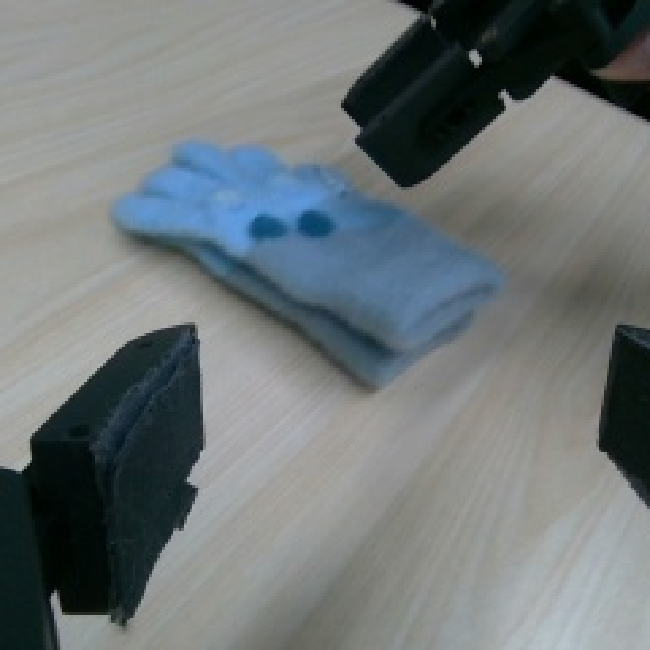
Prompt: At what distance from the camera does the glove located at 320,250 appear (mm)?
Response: roughly 200mm

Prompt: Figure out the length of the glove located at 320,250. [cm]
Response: roughly 13.3cm

